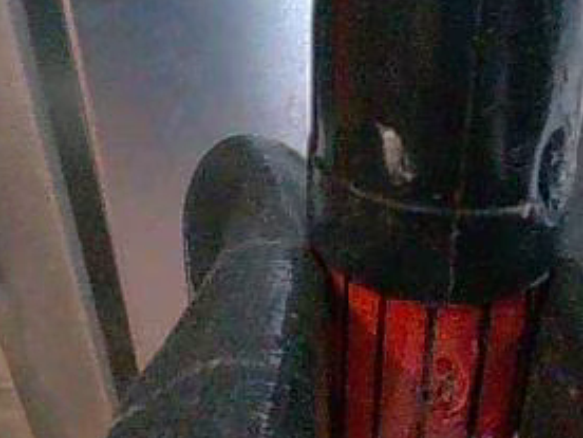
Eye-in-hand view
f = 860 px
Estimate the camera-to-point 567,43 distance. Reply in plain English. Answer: About 2.5 in.
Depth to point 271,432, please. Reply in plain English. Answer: I'd estimate 2.4 in.
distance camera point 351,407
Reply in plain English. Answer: Estimated at 3.4 in.
